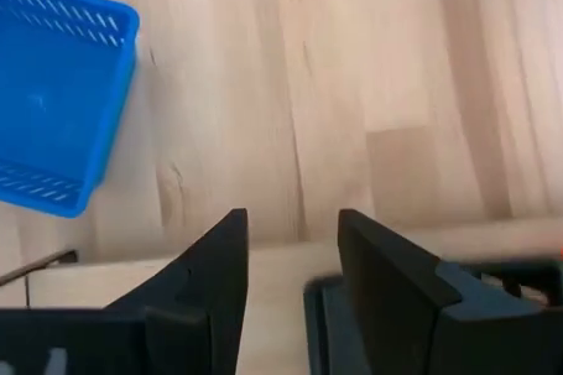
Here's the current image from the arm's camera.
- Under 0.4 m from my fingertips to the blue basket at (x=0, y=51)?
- yes
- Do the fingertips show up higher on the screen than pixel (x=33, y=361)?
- yes
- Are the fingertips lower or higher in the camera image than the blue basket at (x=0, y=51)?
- lower
